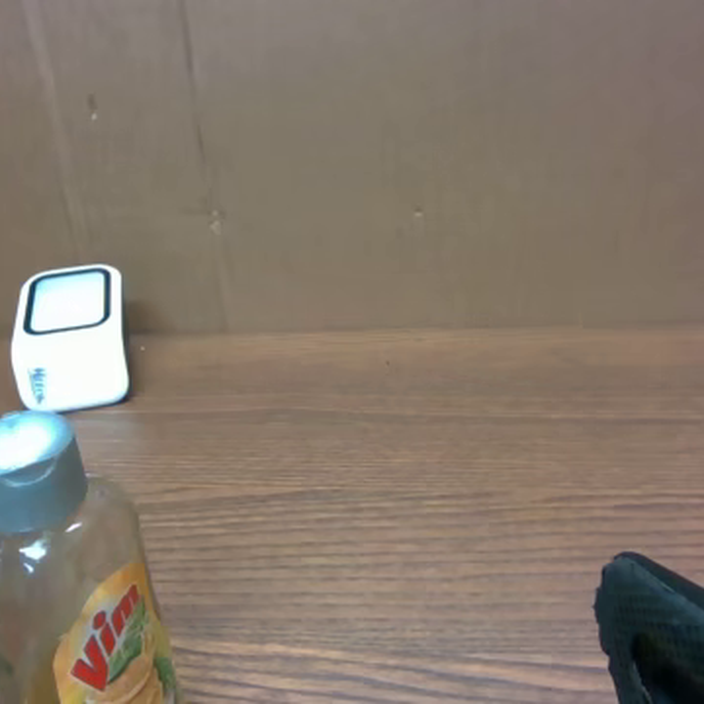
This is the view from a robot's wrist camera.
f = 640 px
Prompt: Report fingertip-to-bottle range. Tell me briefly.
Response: 0.13 m, roughly.

